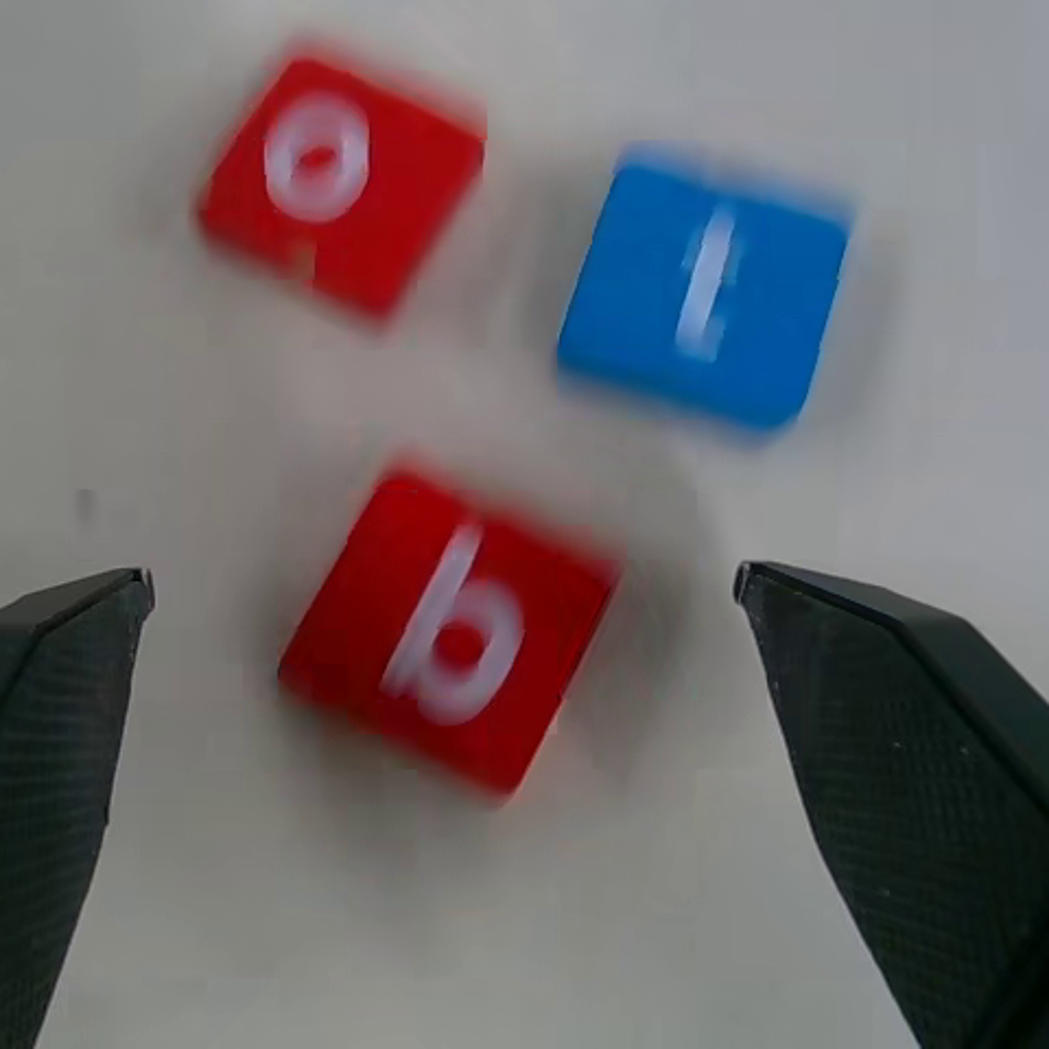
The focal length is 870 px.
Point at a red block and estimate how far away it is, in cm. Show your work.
Location: (449, 623)
Endpoints: (334, 569), (567, 683)
Span in the image = √((567 - 334)² + (683 - 569)²) = 259 px
Actual span ≈ 3.3 cm
Depth = focal length · actual span / span in the image = 870 · 3.3 / 259 = 11.1 cm
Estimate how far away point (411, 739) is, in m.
0.108
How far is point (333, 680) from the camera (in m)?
0.110
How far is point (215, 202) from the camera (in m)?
0.130
